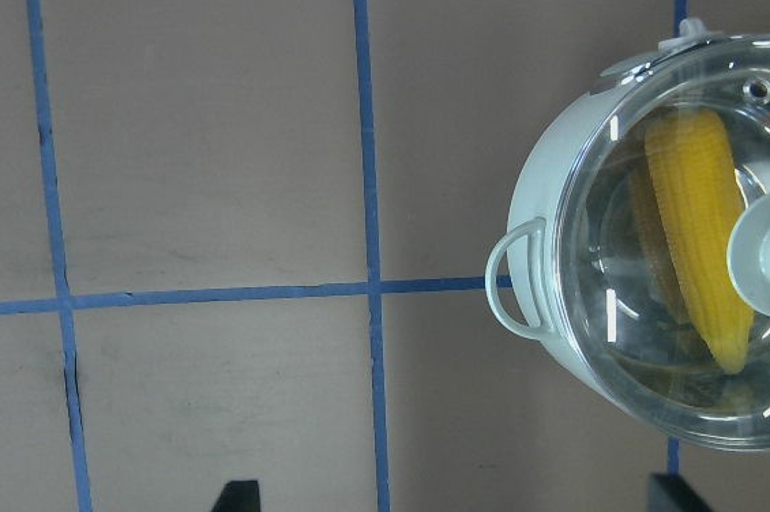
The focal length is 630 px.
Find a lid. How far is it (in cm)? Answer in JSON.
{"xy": [693, 222], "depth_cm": 40.4}
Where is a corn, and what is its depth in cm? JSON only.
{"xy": [687, 146], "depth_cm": 39.6}
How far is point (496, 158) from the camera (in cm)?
48.6
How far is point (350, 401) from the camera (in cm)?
50.4
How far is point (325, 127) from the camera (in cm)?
47.9
